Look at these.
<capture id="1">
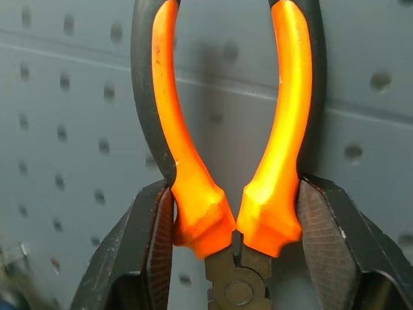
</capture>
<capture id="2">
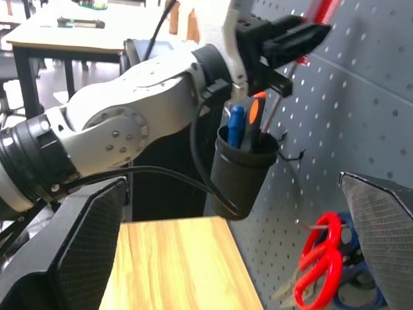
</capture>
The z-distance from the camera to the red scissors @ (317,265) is 257 mm.
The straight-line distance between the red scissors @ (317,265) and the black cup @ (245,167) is 150 mm.
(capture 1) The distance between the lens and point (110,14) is 116 mm.
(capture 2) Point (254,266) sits 520 mm from the camera.
